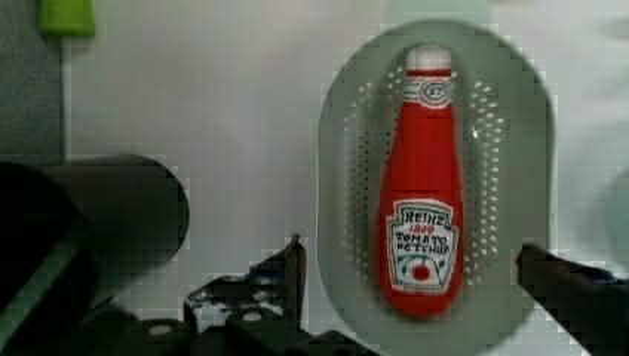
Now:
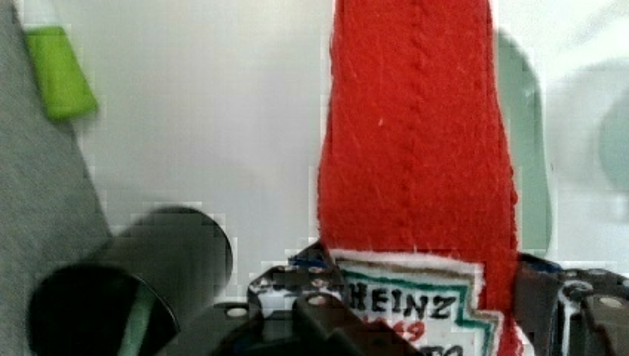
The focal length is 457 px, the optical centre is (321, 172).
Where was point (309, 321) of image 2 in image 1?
on the gripper
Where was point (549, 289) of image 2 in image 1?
on the gripper
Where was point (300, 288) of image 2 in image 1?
on the gripper
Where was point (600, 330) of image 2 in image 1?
on the gripper
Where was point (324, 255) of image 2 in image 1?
on the gripper
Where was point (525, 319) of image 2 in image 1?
on the gripper
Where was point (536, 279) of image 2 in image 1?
on the gripper
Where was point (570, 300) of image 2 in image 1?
on the gripper
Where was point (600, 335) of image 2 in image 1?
on the gripper
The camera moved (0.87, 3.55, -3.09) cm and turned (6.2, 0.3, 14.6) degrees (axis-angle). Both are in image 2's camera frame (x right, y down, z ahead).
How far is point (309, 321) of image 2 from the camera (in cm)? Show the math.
In image 1: it moves with the camera, so can't triangulate
Depth ≈ 10.1 cm
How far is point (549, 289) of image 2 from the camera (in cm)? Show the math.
In image 1: it moves with the camera, so can't triangulate
Depth ≈ 12.5 cm
